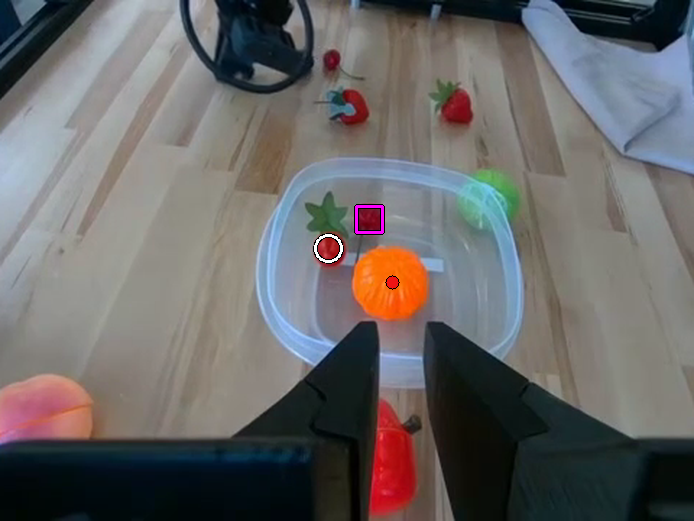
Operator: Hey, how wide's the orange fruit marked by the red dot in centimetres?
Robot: approximately 4.9 cm
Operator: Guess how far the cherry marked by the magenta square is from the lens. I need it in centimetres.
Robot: approximately 36.3 cm
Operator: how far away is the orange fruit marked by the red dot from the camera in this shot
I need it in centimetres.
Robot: approximately 31.2 cm
